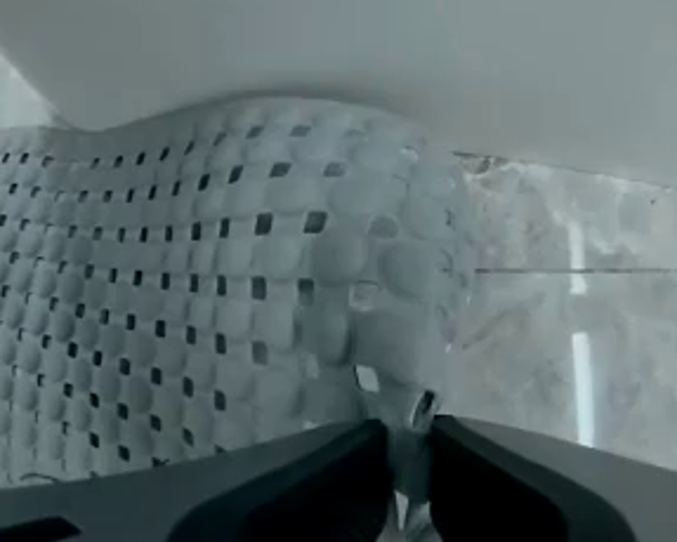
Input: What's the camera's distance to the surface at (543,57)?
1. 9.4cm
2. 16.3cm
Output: 2.
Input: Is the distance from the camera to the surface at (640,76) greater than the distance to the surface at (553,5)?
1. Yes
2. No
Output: 1.
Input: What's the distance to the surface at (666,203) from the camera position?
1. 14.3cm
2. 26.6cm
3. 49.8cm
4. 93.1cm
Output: 2.
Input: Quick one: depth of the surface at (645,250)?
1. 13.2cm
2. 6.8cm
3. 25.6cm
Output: 3.
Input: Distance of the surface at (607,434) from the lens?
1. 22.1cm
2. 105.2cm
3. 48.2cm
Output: 1.
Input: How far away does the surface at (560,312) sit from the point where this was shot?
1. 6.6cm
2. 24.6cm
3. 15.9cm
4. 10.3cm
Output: 2.
